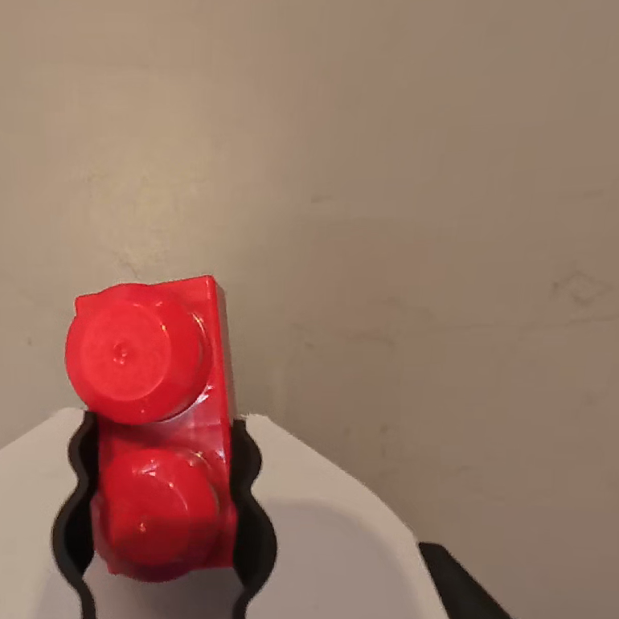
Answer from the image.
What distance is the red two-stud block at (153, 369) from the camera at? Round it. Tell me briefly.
Looks like 12 centimeters.
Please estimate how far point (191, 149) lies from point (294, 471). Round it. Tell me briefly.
My estimate is 13 centimeters.
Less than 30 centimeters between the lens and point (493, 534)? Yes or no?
Yes
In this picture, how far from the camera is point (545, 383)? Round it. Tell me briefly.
I'd say 22 centimeters.
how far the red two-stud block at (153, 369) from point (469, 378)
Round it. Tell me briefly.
Straight line: 13 centimeters.
